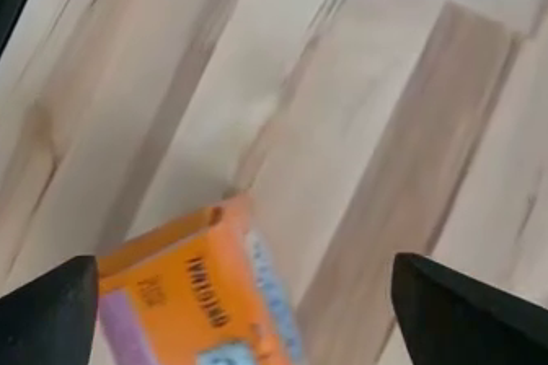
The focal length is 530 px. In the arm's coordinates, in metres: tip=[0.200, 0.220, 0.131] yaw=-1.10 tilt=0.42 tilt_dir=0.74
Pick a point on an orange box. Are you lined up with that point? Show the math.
Orange box: at (196, 313)
Spot straight below the gripper: (259, 237)
Error right in the image ≈ -0.015 m
Error up in the image ≈ -0.014 m
Image right, in the arm's axes = (cos(yaw), sin(yaw)) = (cos(-1.10), sin(-1.10)) = (0.454, -0.891)
Image up, in the arm's axes = (-sin(yaw), cos(yaw)) = (0.891, 0.454)
Move = error right · image right + error up · image up = -0.015 · (0.454, -0.891) + (-0.014) · (0.891, 0.454) = (-0.019, 0.007) m
Goal = tip + move = (0.200, 0.220) + (-0.019, 0.007) = (0.181, 0.227) m
Distance to move = √((-0.019)² + 0.007²) = 0.02025 m
Lined up (within 0.02 m)? 0.02025 ≥ 0.02, so no
